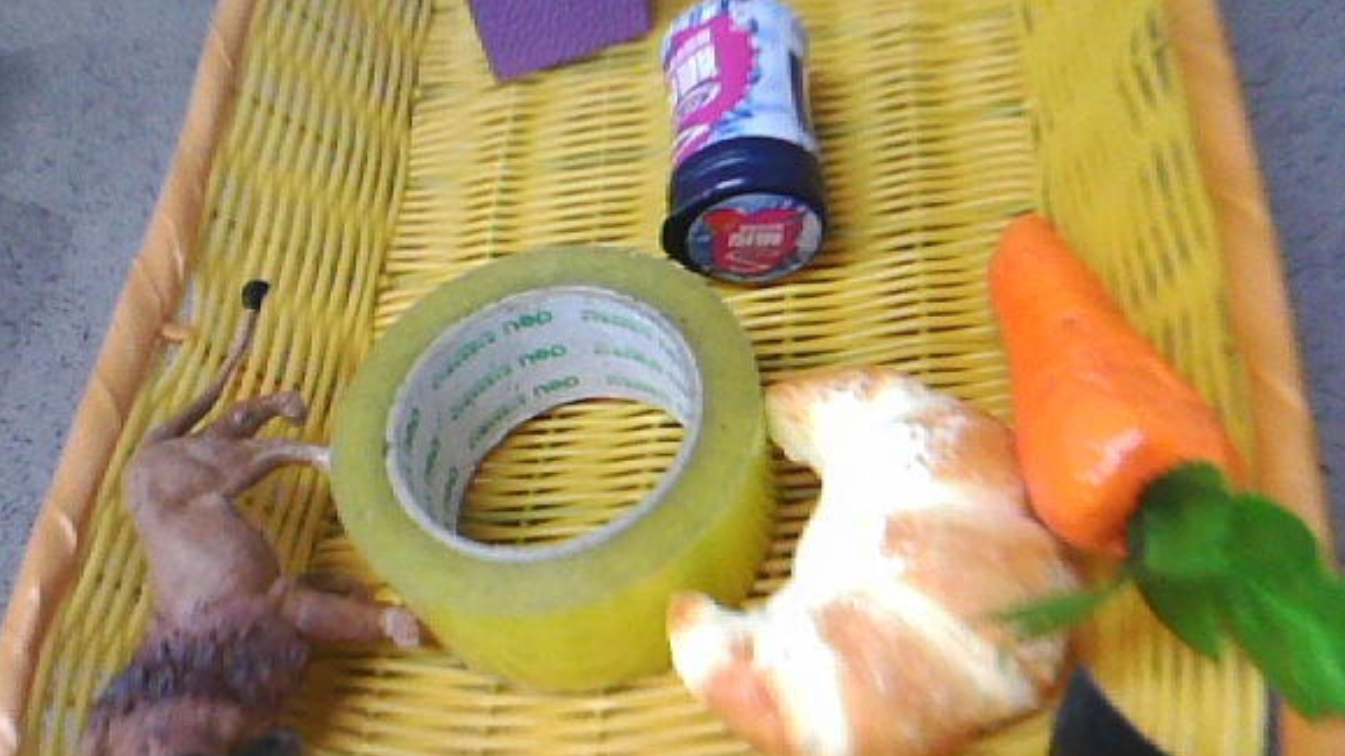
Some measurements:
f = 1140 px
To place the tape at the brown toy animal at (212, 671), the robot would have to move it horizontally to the left in the image.
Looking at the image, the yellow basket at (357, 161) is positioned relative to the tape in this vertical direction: up.
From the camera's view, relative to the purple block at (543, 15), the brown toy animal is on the left.
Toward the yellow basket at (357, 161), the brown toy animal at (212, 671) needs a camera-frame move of 0 in to the right, 6 in up and 5 in forward.
